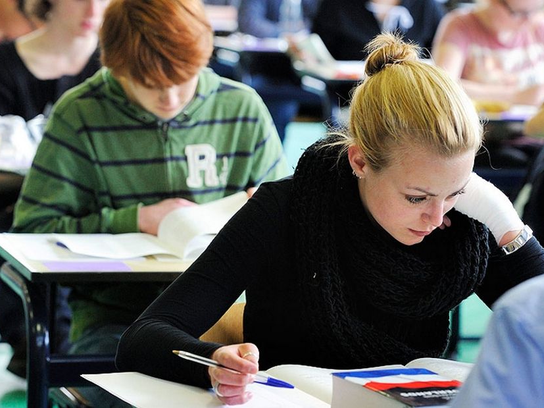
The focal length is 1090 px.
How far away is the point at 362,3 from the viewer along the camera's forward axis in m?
6.13

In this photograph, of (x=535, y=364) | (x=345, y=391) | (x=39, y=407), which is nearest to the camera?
(x=535, y=364)

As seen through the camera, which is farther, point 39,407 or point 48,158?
point 48,158

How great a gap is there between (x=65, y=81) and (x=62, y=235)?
1146 millimetres

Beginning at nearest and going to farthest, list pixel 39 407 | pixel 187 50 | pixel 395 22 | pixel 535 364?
1. pixel 535 364
2. pixel 39 407
3. pixel 187 50
4. pixel 395 22

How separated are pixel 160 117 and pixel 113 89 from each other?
12 centimetres

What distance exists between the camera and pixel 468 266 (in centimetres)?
155

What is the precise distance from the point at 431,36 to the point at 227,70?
4.06 ft

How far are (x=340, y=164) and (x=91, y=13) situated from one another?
1.62 metres

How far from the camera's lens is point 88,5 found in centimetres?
303

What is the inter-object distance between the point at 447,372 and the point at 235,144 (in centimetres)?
111

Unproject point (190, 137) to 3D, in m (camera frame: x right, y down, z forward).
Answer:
(-0.18, -0.14, 2.34)

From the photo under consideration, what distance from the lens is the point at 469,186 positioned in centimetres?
156

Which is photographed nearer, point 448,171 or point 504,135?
point 448,171

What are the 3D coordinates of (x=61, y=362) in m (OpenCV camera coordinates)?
(-0.36, 0.27, 1.87)

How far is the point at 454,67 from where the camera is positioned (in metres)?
4.22

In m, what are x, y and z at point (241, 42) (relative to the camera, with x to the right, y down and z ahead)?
(-0.18, -0.94, 6.32)

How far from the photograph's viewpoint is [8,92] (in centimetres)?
313

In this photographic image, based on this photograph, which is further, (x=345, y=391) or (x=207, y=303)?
(x=207, y=303)

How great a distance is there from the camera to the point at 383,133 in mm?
1476

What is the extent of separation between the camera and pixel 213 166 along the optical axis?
92.3 inches

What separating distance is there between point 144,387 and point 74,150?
98cm

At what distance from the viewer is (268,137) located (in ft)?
7.88
